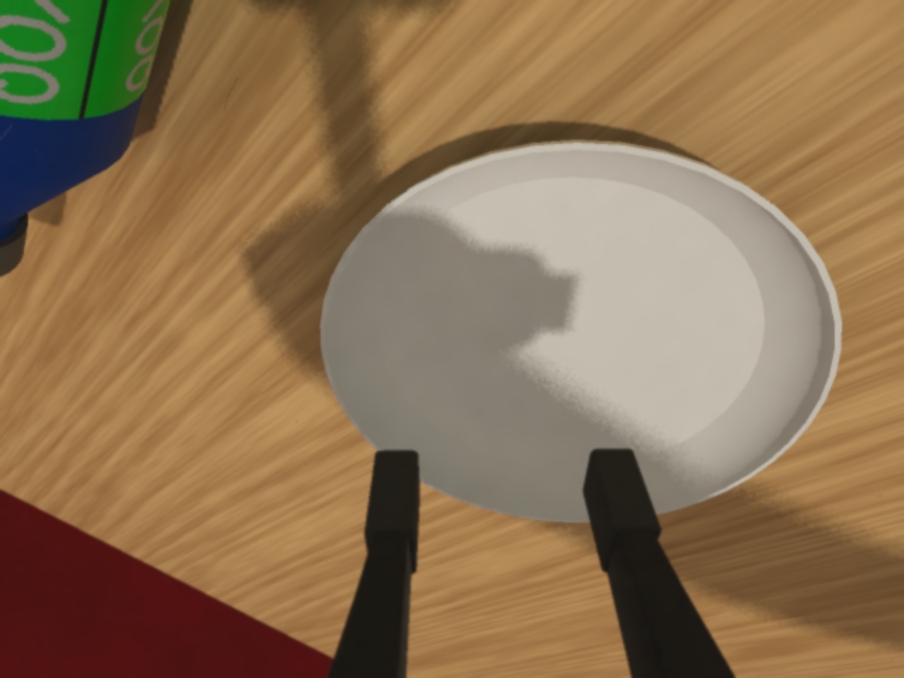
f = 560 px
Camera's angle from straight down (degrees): 41 degrees
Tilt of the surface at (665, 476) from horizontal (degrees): 41 degrees
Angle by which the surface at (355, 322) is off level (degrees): 38 degrees
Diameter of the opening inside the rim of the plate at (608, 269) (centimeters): 15.1cm
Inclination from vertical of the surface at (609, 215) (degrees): 90 degrees
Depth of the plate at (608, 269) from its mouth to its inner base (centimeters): 1.5cm
